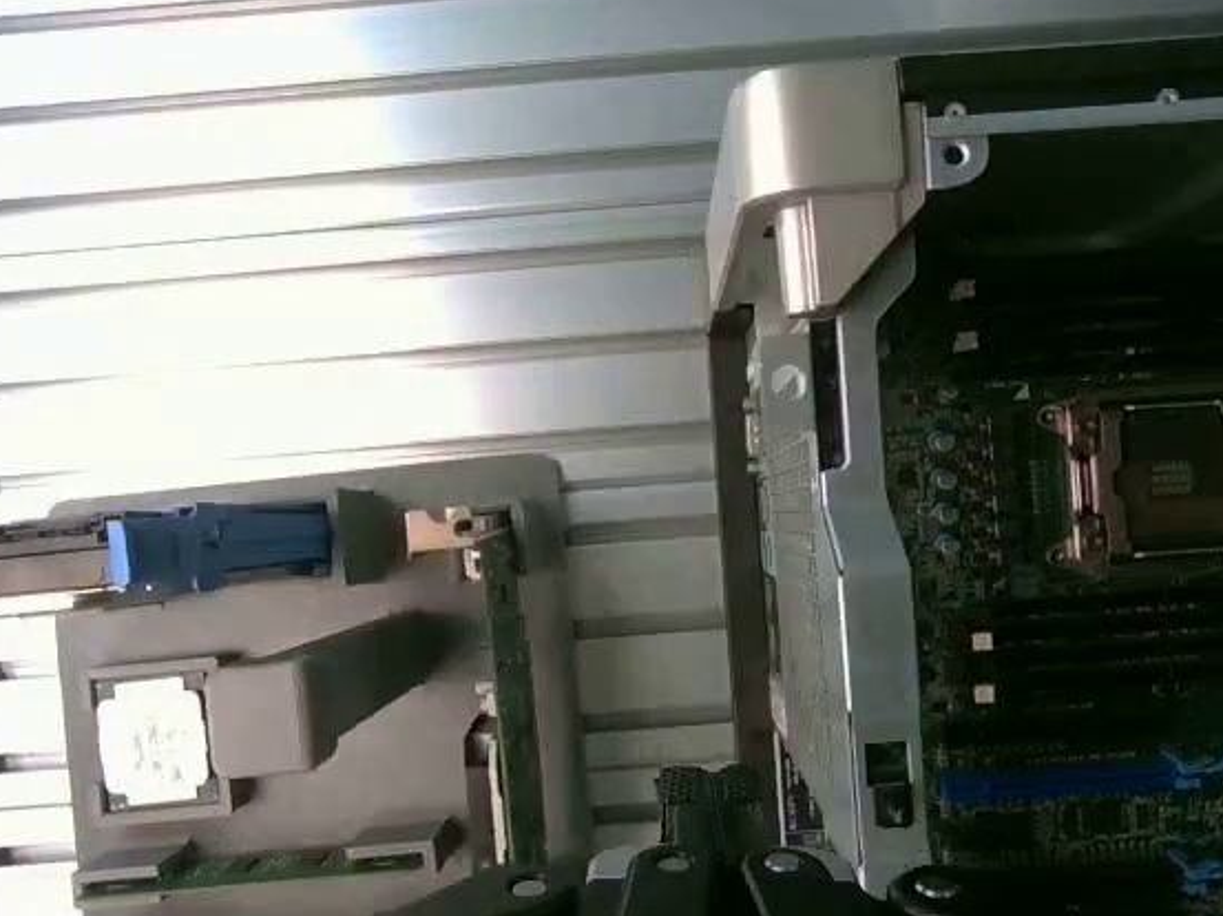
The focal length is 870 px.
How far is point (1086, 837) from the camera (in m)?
0.348
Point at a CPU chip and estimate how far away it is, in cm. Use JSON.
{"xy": [155, 742], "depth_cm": 34.9}
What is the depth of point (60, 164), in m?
0.375
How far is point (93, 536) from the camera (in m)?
0.216
